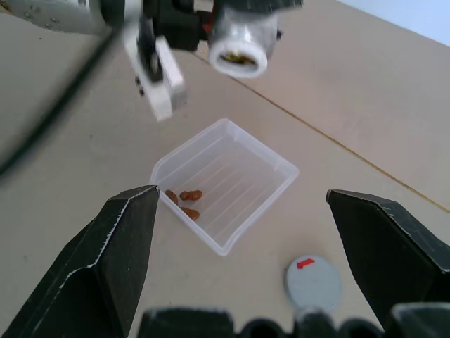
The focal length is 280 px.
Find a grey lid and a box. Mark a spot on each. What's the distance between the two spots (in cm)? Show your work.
Grey lid: at (313, 283), depth ≈ 23.6 cm
Box: at (267, 176), depth ≈ 30.7 cm
Offset across the image ≈ 9.3 cm
Depth offset = 30.7 - 23.6 = 7.1 cm
Distance = √(offset across the image² + depth offset²) = √(9.3² + 7.1²) = 11.7 cm
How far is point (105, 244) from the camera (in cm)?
6.3
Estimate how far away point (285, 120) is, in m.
0.366
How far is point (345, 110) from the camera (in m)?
0.386
